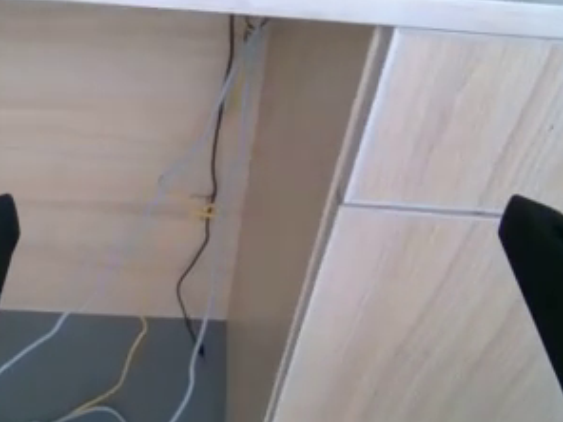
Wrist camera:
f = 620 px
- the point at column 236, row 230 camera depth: 1.13 m
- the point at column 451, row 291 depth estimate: 0.44 m
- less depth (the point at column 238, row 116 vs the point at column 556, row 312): the point at column 556, row 312
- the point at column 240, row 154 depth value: 1.02 m
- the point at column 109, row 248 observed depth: 1.16 m
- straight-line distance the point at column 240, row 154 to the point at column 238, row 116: 0.07 m
